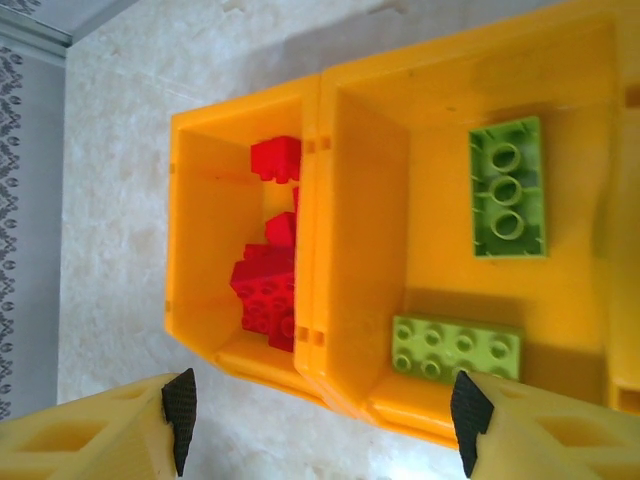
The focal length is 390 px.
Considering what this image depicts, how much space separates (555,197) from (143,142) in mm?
395

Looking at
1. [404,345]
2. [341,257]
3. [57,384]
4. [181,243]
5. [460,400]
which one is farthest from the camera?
[57,384]

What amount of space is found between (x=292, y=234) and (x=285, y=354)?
0.257 ft

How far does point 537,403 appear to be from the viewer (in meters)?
0.07

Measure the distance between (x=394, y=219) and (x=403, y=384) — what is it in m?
0.09

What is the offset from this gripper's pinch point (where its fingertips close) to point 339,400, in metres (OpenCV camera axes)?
(0.009, 0.043, 0.103)

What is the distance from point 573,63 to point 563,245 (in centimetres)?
8.4

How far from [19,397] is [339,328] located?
0.62 metres

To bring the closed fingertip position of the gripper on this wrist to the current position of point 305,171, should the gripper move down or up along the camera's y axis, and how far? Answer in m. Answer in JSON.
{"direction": "up", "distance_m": 0.070}

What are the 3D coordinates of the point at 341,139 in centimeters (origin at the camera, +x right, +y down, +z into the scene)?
(1.0, -4.8, 17.9)

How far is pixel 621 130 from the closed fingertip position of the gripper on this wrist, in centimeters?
11.5

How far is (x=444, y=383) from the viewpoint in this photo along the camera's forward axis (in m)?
0.20

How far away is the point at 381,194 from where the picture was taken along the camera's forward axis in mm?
209

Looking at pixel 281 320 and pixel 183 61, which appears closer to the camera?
pixel 281 320

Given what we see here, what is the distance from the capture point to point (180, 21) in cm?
38.7

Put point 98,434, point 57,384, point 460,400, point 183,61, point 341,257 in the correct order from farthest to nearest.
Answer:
point 57,384
point 183,61
point 341,257
point 460,400
point 98,434

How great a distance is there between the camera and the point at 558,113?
18.8 centimetres

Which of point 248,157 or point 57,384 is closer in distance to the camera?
point 248,157

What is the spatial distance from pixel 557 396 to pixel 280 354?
200 millimetres

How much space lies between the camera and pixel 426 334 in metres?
0.20

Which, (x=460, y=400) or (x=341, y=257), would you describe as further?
(x=341, y=257)

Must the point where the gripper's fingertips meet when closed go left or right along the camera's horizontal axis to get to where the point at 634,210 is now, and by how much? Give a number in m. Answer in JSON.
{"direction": "right", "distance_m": 0.090}

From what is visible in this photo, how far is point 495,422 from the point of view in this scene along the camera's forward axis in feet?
0.24

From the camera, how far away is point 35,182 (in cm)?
58.0

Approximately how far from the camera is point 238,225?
289mm

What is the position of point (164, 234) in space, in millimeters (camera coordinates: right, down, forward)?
(-158, -10, 397)

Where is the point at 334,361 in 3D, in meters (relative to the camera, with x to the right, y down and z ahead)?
(0.007, 0.054, 0.180)
